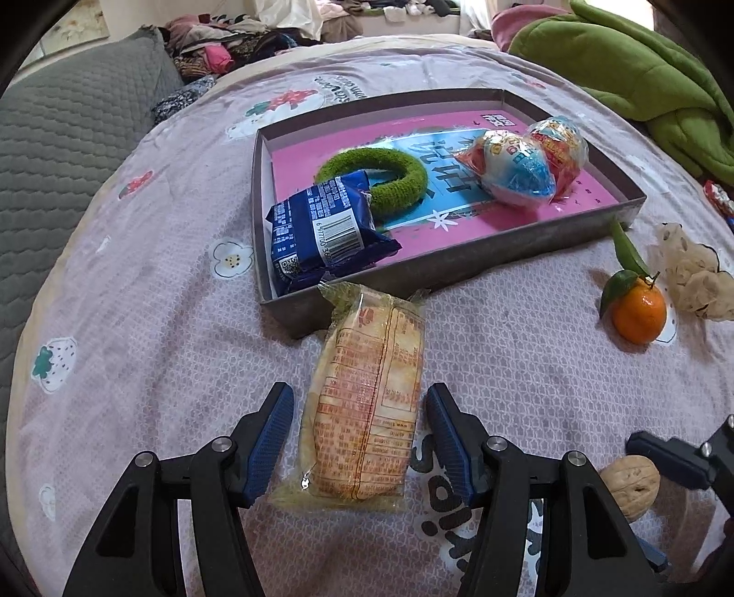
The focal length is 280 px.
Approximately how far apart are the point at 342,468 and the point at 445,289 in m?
0.101

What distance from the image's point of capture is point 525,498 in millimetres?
52

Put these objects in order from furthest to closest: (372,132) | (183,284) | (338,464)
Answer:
(372,132) > (183,284) > (338,464)

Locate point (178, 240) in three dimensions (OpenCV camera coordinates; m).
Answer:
(-0.155, -0.062, 0.196)

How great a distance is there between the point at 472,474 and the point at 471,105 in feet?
1.185

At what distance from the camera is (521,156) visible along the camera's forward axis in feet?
0.430

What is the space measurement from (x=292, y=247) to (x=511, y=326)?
11.8 cm

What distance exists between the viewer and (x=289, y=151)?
0.244m

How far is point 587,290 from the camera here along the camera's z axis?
12.9 cm

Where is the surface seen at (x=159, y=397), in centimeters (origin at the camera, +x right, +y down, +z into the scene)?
(-11.9, 4.8, 12.9)

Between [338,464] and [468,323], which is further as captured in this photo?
[468,323]

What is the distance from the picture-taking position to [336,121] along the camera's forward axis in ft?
0.810

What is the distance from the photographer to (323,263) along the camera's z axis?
13.6 centimetres

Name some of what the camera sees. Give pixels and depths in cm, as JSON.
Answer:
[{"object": "tray", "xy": [459, 267], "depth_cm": 13.6}, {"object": "wafer packet", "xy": [365, 404], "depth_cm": 9.8}, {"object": "bedspread", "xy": [138, 322], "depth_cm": 15.8}]

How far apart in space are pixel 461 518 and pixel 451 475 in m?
0.036

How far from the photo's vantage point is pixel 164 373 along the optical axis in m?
0.136

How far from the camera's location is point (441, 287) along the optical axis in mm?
145

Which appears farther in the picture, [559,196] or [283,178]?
[283,178]
